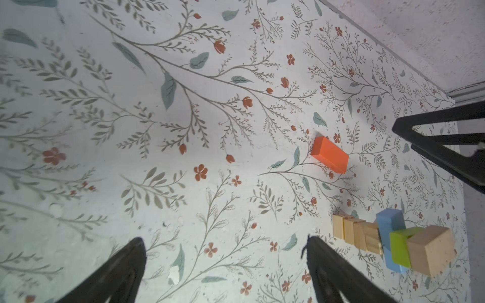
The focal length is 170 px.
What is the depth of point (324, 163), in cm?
26.5
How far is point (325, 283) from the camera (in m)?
0.082
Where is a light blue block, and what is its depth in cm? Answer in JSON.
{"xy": [393, 266], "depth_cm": 19.6}
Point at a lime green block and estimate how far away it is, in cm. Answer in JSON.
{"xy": [398, 236], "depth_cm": 18.3}
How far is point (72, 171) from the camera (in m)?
0.150
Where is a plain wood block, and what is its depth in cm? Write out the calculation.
Pixel: (349, 221)
Endpoints: (346, 242), (354, 218)
Size in pixels = √((354 - 346)² + (242 - 218)²) = 25 px
Actual size ≈ 3.4 cm
Distance from the camera = focal length × actual size / size in pixels = 170 × 3.4 / 25 = 23.1 cm
